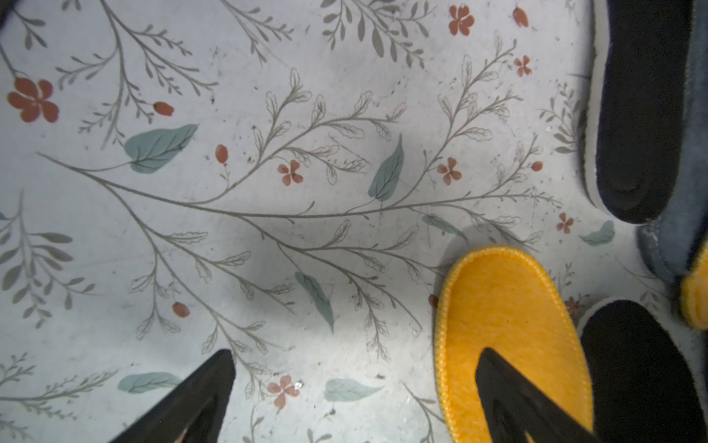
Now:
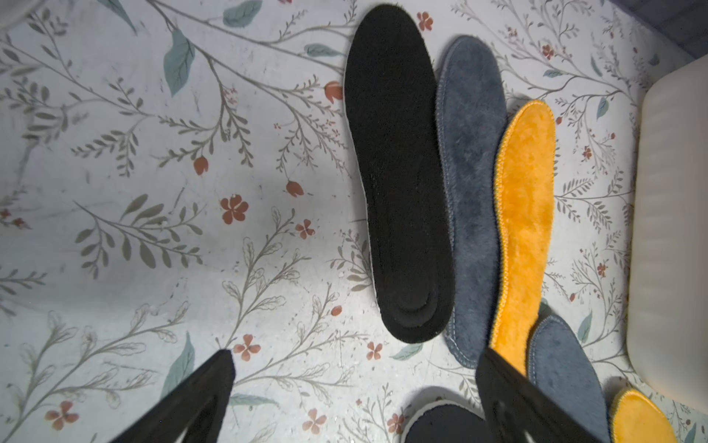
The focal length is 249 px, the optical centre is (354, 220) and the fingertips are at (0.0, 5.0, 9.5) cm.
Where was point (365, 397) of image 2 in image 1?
[547, 268]
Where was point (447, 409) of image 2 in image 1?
[627, 309]
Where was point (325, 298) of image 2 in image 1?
[529, 148]
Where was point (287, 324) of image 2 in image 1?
[488, 162]
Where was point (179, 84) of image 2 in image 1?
out of view
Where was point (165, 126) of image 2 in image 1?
out of view
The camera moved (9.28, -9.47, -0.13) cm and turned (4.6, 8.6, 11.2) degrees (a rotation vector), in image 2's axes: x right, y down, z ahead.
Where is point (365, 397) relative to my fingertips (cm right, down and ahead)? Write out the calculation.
Same point in image 1: (547, 268)
Lens distortion: small
With the camera's turn undone = (547, 268) rotated by (-4.6, -8.6, -11.2) degrees = (502, 251)
Parallax in y = 251 - 397 = -146 px
Pixels from centre = 251 - 220 = 31 px
Depth = (focal length * move down - pixels from centre * move ahead) / parallax = (249 * (-9.47) - 31 * (-0.13)) / (-146) = (-2358.03 - (-4.03)) / (-146) = -2354 / (-146) = 16.1 cm
Right of the camera ~ 0.7 cm
Down from the camera ~ 10.7 cm
From the fingertips = (right, down, depth) - fingertips = (0.7, 10.7, 16.1) - (0.0, 5.0, 9.5) = (0.7, 5.7, 6.6) cm
If I closed now, would that point be between the fingertips? no
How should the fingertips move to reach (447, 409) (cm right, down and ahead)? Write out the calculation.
Same point in image 1: (627, 309)
Lens distortion: small
With the camera's turn undone = (627, 309) rotated by (-4.6, -8.6, -11.2) degrees = (572, 272)
Parallax in y = 272 - 409 = -137 px
Pixels from centre = 272 - 220 = 52 px
Depth = (focal length * move down - pixels from centre * move ahead) / parallax = (249 * (-9.47) - 52 * (-0.13)) / (-137) = (-2358.03 - (-6.76)) / (-137) = -2351.27 / (-137) = 17.2 cm
Right of the camera ~ 6.5 cm
Down from the camera ~ 12.3 cm
From the fingertips = (right, down, depth) - fingertips = (6.5, 12.3, 17.2) - (0.0, 5.0, 9.5) = (6.5, 7.3, 7.7) cm
If I closed now, would that point be between the fingertips? no
